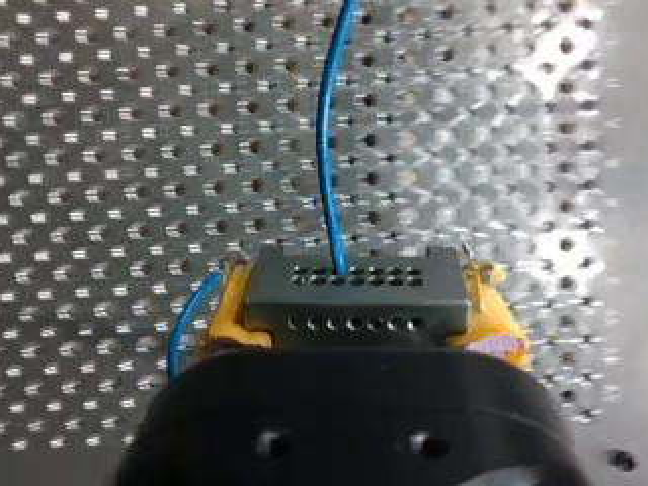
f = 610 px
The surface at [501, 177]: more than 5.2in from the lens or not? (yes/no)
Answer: yes
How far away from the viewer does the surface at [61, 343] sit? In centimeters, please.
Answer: 33.4cm
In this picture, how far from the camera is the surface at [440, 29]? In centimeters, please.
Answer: 32.5cm
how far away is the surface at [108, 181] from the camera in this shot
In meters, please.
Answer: 0.336m
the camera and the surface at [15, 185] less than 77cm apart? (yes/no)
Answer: yes
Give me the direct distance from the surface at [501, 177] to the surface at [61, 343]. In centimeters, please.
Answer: 25.2cm
